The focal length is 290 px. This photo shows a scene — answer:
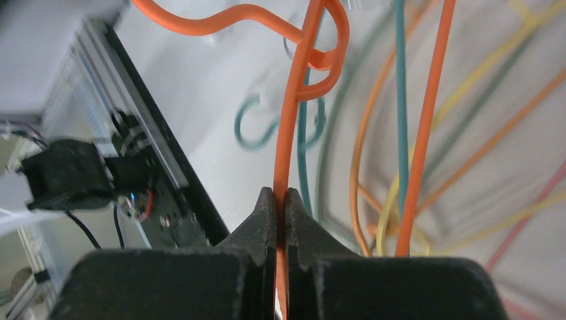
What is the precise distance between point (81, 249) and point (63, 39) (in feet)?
1.359

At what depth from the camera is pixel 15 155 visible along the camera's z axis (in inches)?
26.74

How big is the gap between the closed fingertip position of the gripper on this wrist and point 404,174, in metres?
0.161

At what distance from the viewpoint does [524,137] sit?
228 millimetres

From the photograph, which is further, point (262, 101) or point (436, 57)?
point (262, 101)

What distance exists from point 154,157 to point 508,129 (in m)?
0.434

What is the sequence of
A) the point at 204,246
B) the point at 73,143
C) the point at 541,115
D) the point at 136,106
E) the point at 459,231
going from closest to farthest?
the point at 541,115 → the point at 459,231 → the point at 73,143 → the point at 204,246 → the point at 136,106

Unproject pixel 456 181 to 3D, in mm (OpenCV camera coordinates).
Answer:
(152, 18, 254)

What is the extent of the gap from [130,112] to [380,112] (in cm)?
39.3

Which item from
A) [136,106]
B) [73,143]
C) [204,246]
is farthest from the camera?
[136,106]

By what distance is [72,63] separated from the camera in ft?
1.783

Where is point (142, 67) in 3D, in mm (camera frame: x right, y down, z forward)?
(-226, -147, 452)

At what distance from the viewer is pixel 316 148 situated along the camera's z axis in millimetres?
316

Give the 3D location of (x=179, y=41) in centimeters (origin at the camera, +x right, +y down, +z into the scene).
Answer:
(-15.1, -16.9, 40.8)

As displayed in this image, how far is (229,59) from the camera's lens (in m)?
0.367

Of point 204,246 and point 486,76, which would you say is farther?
point 204,246

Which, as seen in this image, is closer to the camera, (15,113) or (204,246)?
(204,246)

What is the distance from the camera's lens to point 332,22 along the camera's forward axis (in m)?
0.298

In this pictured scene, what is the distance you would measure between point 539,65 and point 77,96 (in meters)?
0.680

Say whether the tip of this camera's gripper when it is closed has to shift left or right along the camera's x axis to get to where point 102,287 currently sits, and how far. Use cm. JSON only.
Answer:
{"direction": "left", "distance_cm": 1.8}

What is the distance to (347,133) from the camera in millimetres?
299

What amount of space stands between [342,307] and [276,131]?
1.030 feet

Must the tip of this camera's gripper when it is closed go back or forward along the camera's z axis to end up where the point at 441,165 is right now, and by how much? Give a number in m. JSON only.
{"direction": "forward", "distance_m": 0.109}

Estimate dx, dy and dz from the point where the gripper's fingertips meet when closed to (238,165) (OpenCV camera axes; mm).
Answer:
(-59, -11, 223)

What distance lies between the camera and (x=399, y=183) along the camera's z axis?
10.55 inches

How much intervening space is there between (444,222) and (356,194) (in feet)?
0.269

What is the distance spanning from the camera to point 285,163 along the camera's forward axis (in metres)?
0.131
